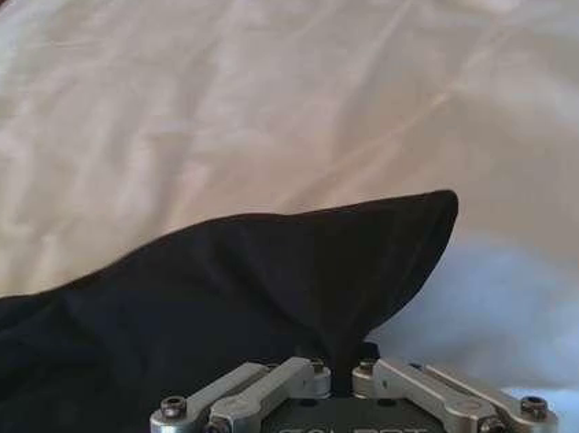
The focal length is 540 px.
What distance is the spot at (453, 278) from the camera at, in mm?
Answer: 291
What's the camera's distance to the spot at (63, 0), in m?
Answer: 1.030
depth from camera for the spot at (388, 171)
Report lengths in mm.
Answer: 381
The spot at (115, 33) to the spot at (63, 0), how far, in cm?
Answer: 30.2
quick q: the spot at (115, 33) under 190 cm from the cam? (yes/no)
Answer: yes
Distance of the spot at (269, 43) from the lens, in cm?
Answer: 62.1
